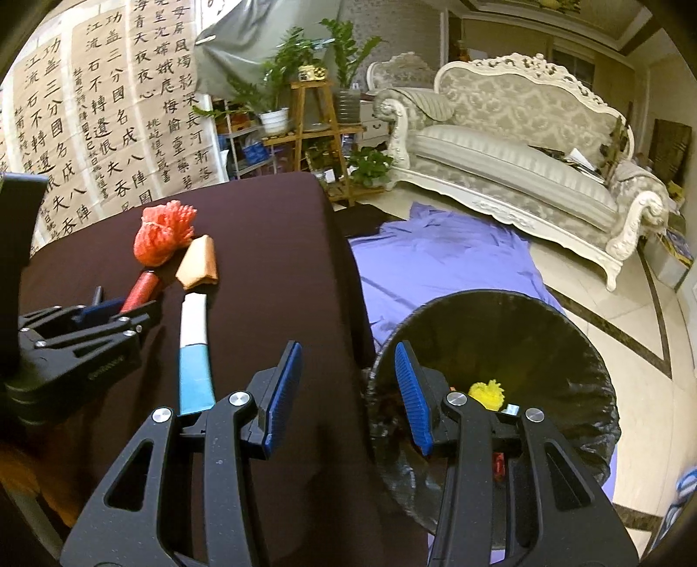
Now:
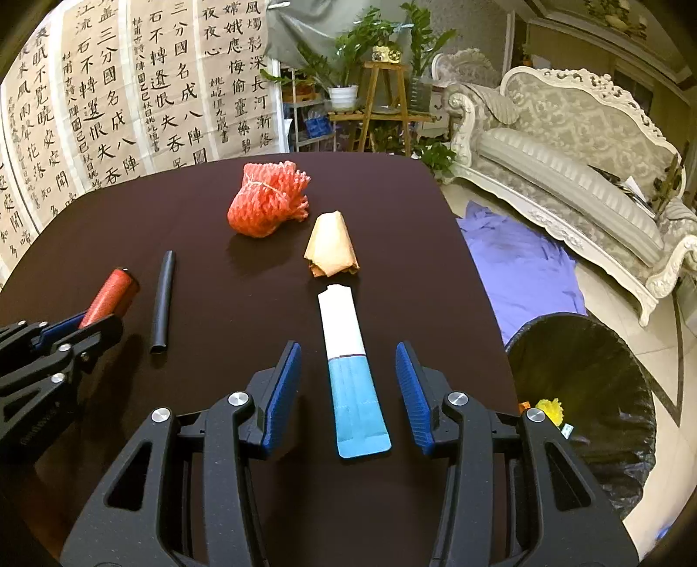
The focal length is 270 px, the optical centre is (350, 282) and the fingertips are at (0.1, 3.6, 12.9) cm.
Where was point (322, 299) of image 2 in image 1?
[183, 307]
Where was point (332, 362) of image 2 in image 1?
[184, 353]
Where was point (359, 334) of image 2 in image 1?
[204, 329]
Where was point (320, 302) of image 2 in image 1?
[183, 309]
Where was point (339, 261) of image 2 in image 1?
[197, 275]
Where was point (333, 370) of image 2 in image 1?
[184, 359]
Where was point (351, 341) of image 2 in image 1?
[197, 335]
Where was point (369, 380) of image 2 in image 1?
[204, 362]
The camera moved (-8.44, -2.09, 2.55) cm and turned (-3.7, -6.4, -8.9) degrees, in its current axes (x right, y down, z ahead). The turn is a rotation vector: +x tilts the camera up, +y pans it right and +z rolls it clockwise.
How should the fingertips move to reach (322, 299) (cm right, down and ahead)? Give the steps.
Match in image 1: (183, 307)
Lens distortion: too large to triangulate
Depth ~ 15.8 cm
Right of the camera = (x - centre x) * depth / focal length = (322 - 350) * 15.8 / 270 = -1.6 cm
Down from the camera = (y - centre y) * depth / focal length = (299 - 282) * 15.8 / 270 = 1.0 cm
From the fingertips = (right, down, depth) - fingertips = (-1.6, 1.0, 15.8) - (0.1, 3.6, 12.9) = (-1.7, -2.6, 2.9) cm
Between the fingers? no
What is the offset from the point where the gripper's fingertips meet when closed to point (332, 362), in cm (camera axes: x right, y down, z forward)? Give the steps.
Match in image 1: (184, 353)
Lens distortion: too large to triangulate
Depth ~ 13.2 cm
Right of the camera = (x - centre x) * depth / focal length = (332 - 350) * 13.2 / 270 = -0.9 cm
Down from the camera = (y - centre y) * depth / focal length = (362 - 282) * 13.2 / 270 = 3.9 cm
From the fingertips = (right, down, depth) - fingertips = (-0.9, 3.9, 13.2) - (0.1, 3.6, 12.9) = (-1.0, 0.3, 0.3) cm
Between the fingers? yes
